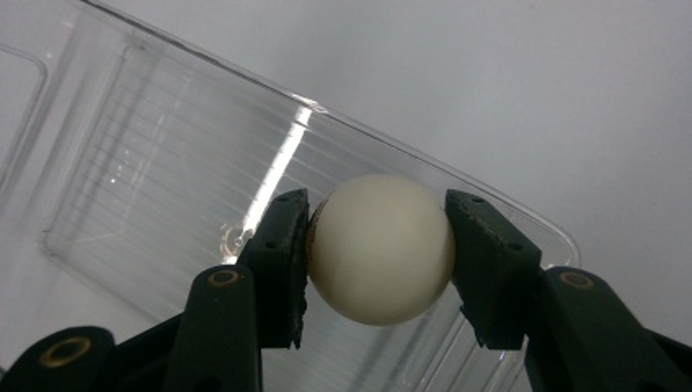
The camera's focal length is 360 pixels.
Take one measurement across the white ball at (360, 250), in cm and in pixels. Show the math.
Physical size ≈ 3.6 cm
Edges: (310, 250), (452, 250)
Apparent size = 452 - 310 = 142 px
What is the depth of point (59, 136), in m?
0.23
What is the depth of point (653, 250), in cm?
17.2
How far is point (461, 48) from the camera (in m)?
0.19
